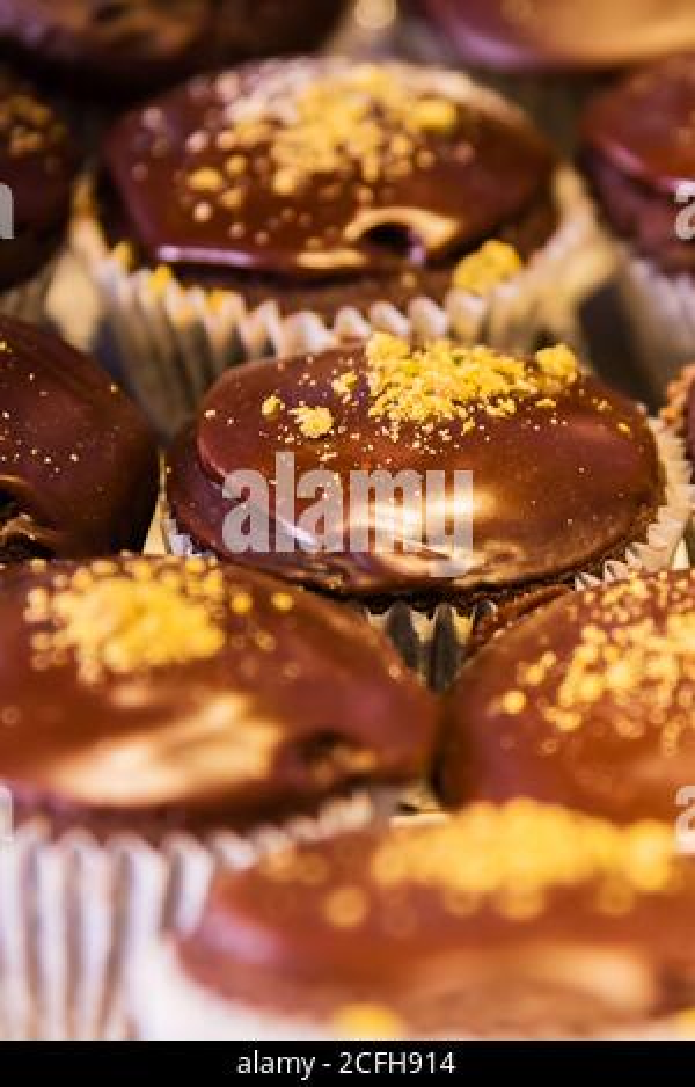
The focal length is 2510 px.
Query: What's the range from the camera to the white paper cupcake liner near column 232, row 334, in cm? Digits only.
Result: 34.1
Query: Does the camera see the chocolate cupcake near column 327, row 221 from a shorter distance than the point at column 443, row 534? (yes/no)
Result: No.
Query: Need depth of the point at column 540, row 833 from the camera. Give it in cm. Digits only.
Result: 23.4
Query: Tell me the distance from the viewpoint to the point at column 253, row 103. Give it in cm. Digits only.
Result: 35.2
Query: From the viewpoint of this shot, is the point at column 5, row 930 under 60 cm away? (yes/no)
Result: Yes.
